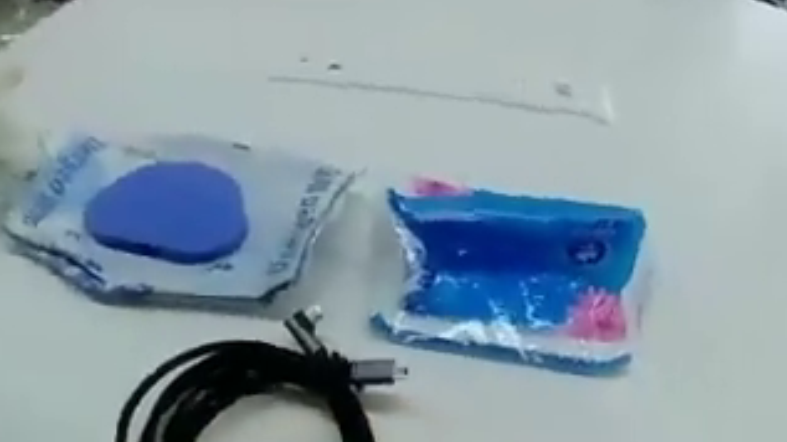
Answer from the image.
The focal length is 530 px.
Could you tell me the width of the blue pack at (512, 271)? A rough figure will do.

About 8 cm

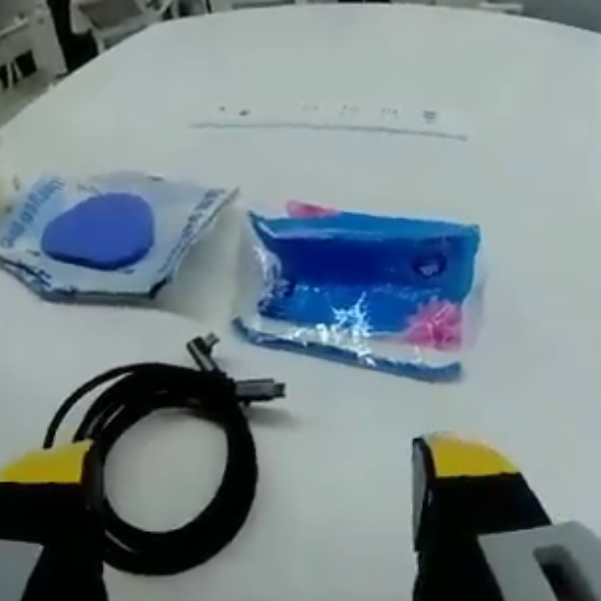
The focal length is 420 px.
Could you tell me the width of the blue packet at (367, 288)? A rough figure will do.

About 8 cm

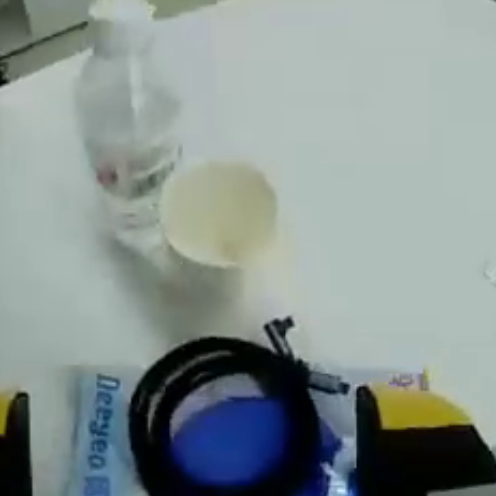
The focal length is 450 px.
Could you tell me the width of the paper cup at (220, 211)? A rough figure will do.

About 6 cm

